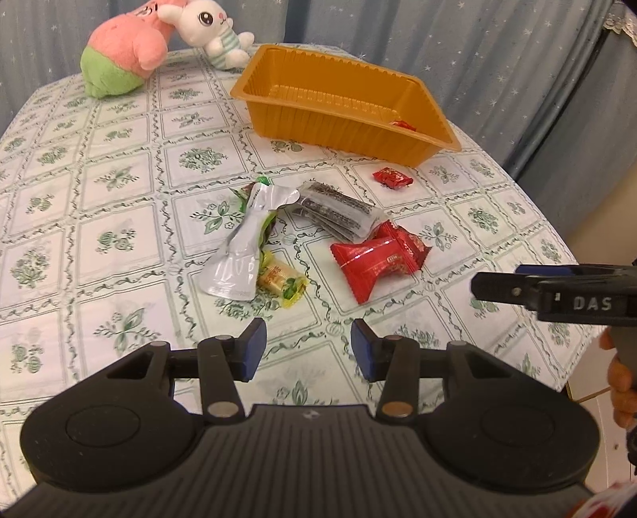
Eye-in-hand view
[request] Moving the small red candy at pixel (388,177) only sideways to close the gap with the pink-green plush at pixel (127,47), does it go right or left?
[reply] left
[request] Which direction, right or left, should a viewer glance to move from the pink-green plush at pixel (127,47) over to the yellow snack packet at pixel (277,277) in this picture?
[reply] right
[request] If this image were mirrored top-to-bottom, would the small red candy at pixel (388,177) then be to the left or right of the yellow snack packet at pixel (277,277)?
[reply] right
